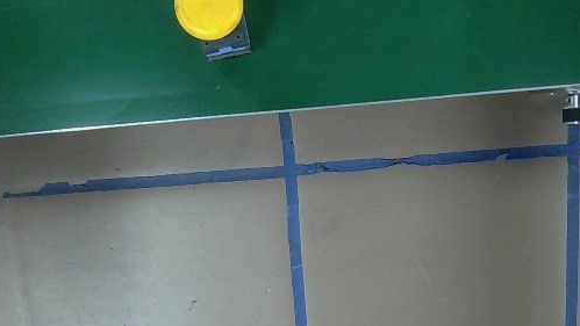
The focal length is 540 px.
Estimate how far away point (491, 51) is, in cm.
37.2
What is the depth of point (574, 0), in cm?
36.7
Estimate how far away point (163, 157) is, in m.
0.460
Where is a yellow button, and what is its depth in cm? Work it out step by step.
Position in the image: (208, 5)
Endpoints: (177, 19), (244, 9)
Size in the image = √((244 − 177)² + (19 − 9)²) = 68 px
Real size ≈ 4.1 cm
Distance = focal length × real size / size in the image = 540 × 4.1 / 68 = 32.6 cm
